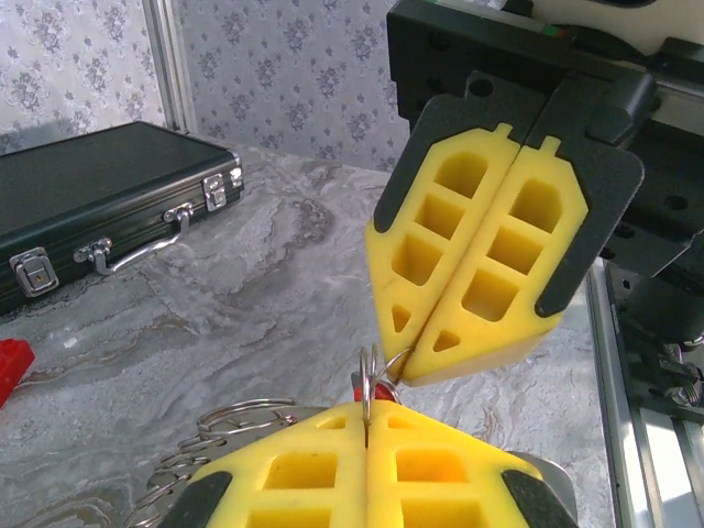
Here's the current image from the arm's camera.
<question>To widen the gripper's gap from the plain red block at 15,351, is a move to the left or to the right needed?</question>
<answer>Right</answer>
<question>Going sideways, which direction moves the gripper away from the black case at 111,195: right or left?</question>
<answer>Right</answer>
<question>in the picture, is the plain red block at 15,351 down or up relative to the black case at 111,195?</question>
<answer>Down</answer>
